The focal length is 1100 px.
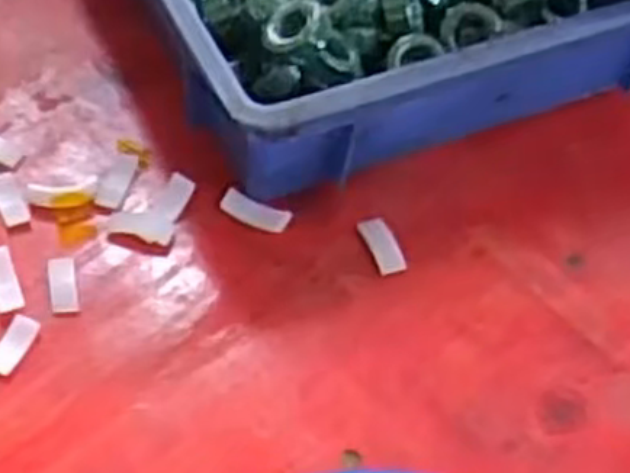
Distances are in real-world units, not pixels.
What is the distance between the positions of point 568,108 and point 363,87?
170mm

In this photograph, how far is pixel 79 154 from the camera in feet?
1.806

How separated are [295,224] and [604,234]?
157 mm

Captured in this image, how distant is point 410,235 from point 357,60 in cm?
9.0

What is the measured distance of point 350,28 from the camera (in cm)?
54.2

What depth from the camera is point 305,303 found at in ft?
1.700

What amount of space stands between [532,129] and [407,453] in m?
0.214

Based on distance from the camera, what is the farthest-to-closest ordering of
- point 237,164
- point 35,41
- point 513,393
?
1. point 35,41
2. point 237,164
3. point 513,393

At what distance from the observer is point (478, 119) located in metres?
0.571

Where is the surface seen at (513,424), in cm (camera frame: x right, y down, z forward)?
(8.7, 8.3, 48.7)

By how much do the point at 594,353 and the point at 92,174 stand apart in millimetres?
256

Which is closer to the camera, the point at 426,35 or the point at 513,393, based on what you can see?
the point at 513,393

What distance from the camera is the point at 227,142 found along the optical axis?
55.3 cm

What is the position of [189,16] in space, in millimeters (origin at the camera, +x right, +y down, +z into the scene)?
(-58, -102, 507)

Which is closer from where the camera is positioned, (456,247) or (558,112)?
(456,247)

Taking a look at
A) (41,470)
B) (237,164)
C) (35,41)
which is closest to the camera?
(41,470)

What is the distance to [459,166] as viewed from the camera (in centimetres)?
57.8

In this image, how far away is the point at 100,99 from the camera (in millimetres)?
578

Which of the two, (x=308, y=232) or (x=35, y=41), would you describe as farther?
(x=35, y=41)

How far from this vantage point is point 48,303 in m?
0.499

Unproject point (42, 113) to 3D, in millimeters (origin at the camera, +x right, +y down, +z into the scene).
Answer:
(-142, -64, 568)

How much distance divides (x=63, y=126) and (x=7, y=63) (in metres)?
0.059

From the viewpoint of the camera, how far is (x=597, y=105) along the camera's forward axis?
2.038 feet
